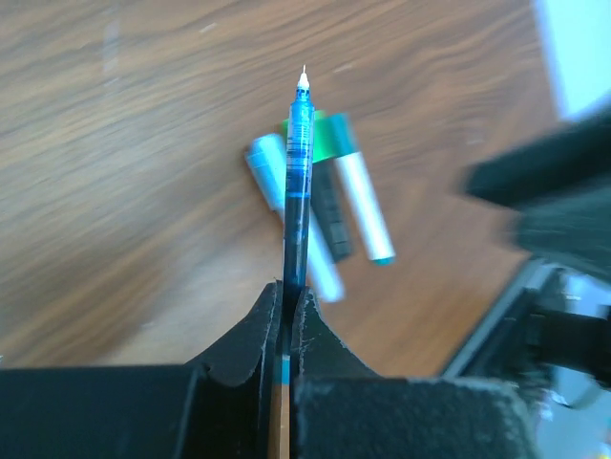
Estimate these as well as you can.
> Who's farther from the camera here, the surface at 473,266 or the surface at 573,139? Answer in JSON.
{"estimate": "surface at 473,266"}
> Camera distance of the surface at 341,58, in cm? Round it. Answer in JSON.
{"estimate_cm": 28}
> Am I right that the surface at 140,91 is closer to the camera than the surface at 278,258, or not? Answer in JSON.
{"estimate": true}
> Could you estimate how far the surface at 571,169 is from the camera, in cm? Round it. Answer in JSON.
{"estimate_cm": 16}
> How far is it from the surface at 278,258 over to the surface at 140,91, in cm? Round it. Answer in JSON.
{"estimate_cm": 13}
